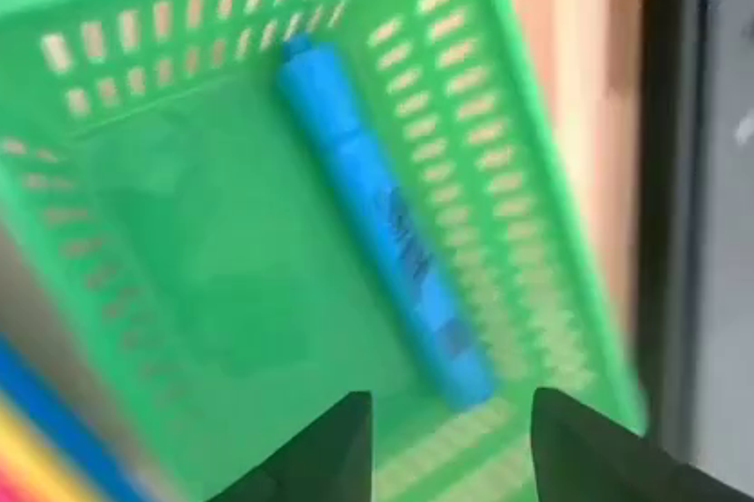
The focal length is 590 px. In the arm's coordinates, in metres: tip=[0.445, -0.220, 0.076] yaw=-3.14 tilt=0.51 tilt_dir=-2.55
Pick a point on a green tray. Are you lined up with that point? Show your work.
Green tray: pixel (153, 238)
Where the gripper would land: (328, 351)
Offset right in the image ≈ -0.050 m
Offset up in the image ≈ 0.034 m
Image right, in the arm's axes = (cos(yaw), sin(yaw)) = (cos(-3.14), sin(-3.14)) = (-1.000, -0.002)
Image up, in the arm's axes = (-sin(yaw), cos(yaw)) = (0.002, -1.000)
Move = offset right * image right + offset up * image up = -0.050 * (-1.000, -0.002) + 0.034 * (0.002, -1.000) = (0.050, -0.034) m
Goal = tip + move = (0.445, -0.220) + (0.050, -0.034) = (0.495, -0.254) m
Distance to move = sqrt(0.050^2 + (-0.034)^2) = 0.060 m
Lined up (within 0.02 m)? 0.060 >= 0.02, so no
